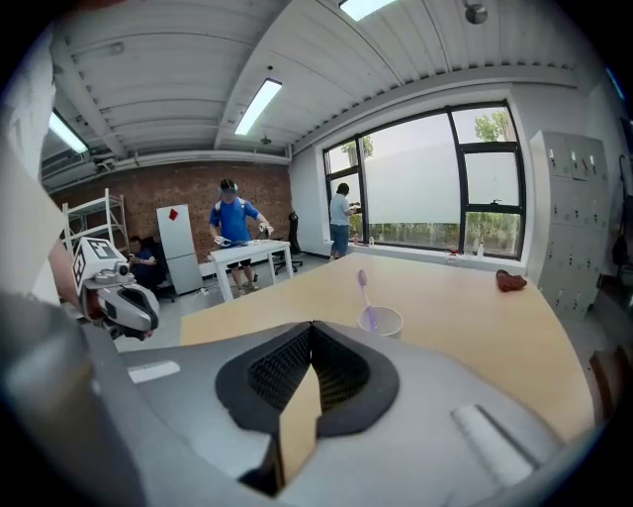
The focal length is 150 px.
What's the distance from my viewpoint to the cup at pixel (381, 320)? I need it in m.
0.262 m.
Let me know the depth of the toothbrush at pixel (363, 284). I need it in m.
0.278 m.
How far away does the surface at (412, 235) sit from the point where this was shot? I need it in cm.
217.8 cm.
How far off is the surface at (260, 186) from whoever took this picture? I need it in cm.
323.6 cm.
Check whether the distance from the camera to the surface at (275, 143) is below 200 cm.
No.
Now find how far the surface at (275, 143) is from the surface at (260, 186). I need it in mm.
1068 mm.
